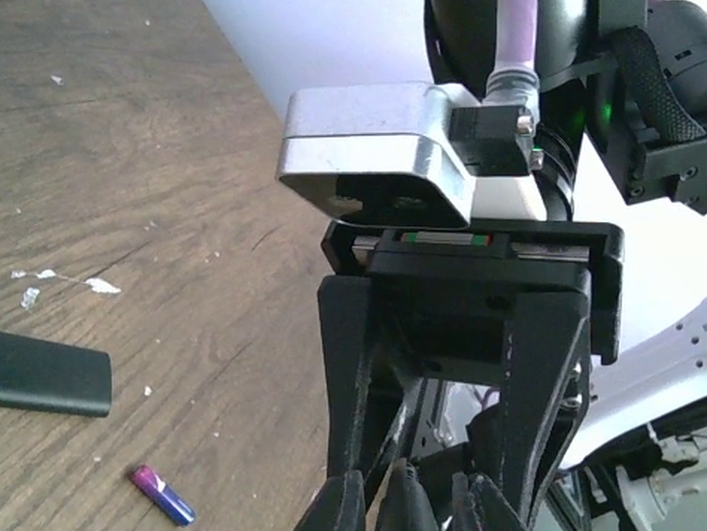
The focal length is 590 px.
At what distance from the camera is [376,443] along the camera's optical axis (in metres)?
0.197

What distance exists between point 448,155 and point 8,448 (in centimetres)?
26.1

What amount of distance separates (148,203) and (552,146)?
0.324 meters

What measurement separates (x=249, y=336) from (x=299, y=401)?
0.228 ft

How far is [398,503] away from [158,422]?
304mm

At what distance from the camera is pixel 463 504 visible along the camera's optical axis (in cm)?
7.7

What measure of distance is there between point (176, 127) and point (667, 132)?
43.0cm

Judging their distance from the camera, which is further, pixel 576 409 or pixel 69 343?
pixel 69 343

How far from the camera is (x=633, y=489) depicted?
1367 millimetres

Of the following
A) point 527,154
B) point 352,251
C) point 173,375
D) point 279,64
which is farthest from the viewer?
point 279,64

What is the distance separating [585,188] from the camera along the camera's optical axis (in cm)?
73.0

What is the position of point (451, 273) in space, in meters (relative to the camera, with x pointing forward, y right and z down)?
(0.179, 0.030, 0.003)

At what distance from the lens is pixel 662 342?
0.436 metres

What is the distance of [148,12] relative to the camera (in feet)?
1.948

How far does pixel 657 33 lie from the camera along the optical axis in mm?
243

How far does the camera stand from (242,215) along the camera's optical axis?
560 mm

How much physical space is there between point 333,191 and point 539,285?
0.214ft

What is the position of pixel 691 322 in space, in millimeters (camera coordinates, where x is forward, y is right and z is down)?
(420, 257, 43)

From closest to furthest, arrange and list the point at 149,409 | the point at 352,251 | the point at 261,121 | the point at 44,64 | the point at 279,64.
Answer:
the point at 352,251
the point at 149,409
the point at 44,64
the point at 261,121
the point at 279,64

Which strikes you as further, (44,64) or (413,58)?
(413,58)

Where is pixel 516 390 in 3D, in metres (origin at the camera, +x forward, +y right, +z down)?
(0.155, 0.045, 0.034)

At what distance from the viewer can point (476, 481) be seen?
8.3 cm

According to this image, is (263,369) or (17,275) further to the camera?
(263,369)
